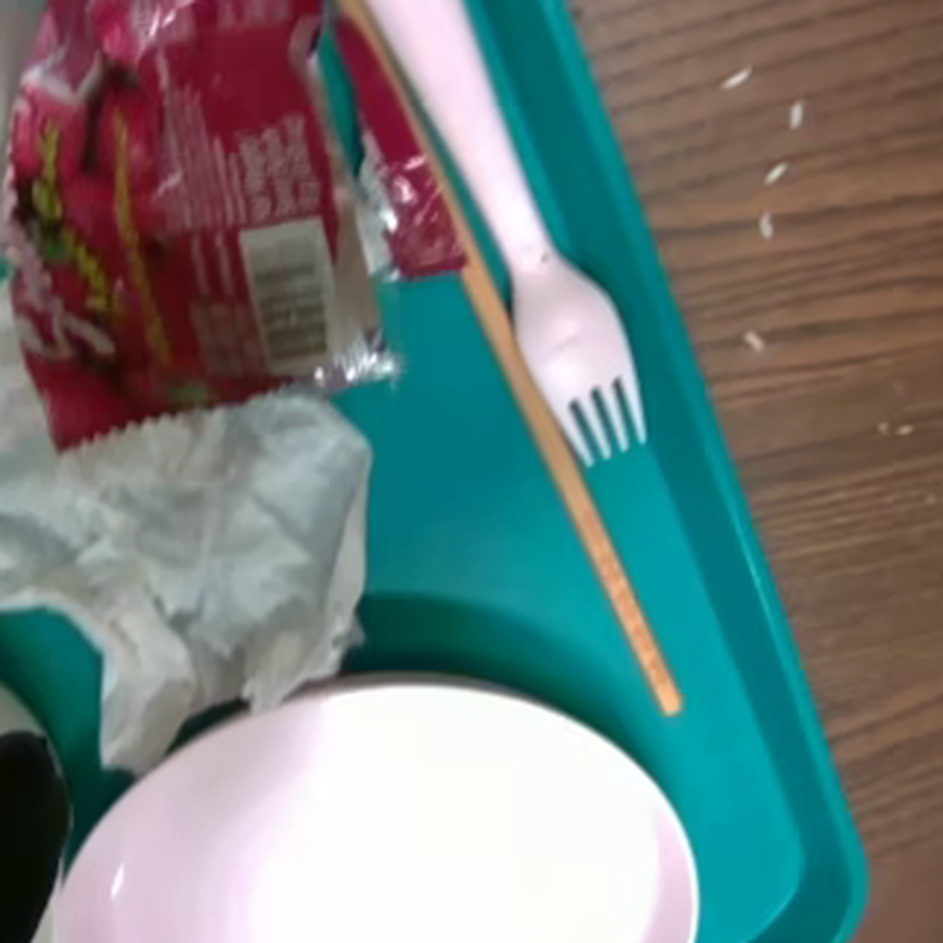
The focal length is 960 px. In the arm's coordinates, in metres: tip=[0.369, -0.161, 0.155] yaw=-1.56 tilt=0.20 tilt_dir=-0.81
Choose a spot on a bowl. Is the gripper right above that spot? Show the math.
Bowl: pixel (409, 829)
Going straight down, the gripper lands at: (425, 387)
Gap right in the picture: about -0.007 m
Gap up in the picture: about -0.137 m
Picture right, in the arm's axes = (cos(yaw), sin(yaw)) = (cos(-1.56), sin(-1.56)) = (0.011, -1.000)
Picture up, in the arm's axes = (-sin(yaw), cos(yaw)) = (1.000, 0.011)
Move = gap right * picture right + gap up * picture up = -0.007 * (0.011, -1.000) + (-0.137) * (1.000, 0.011) = (-0.137, 0.005) m
Goal = tip + move = (0.369, -0.161) + (-0.137, 0.005) = (0.232, -0.156) m
Distance to move = sqrt((-0.137)^2 + 0.005^2) = 0.137 m
Lined up (within 0.02 m)? 0.137 >= 0.02, so no
